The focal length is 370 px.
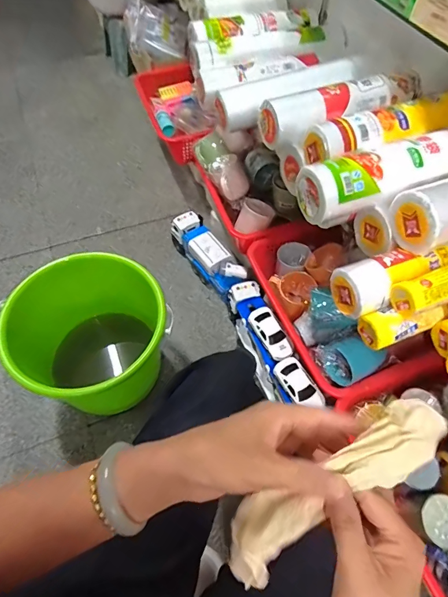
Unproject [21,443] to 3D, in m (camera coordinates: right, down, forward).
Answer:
(-0.479, 0.344, 0.891)

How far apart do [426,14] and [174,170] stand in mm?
1054

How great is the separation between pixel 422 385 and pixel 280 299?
36.0 centimetres

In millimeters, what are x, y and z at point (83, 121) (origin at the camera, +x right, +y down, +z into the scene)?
(-644, -815, 1712)

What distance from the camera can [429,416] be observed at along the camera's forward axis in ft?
0.898

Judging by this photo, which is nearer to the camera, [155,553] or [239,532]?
[239,532]

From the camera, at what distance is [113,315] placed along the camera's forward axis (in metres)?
1.002

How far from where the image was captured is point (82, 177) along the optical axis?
1.478m

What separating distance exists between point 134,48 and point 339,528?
1.685 metres

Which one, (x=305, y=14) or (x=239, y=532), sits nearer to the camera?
(x=239, y=532)

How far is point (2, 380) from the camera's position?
3.115 feet

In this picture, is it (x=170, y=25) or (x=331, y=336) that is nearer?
(x=331, y=336)

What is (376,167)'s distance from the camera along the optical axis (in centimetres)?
49.7

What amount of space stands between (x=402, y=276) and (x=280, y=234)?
493 mm

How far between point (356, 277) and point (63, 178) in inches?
50.85

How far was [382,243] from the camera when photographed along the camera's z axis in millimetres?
561

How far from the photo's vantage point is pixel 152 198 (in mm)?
1396

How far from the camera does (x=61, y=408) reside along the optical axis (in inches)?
36.43

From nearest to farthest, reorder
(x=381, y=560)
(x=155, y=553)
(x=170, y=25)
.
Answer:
(x=381, y=560) → (x=155, y=553) → (x=170, y=25)

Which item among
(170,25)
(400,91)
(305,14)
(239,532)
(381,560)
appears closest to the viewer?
(381,560)

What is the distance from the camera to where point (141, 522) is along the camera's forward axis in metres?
0.285

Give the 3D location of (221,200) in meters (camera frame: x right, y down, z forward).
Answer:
(-0.008, -0.277, 1.047)

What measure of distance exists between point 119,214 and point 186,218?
352mm
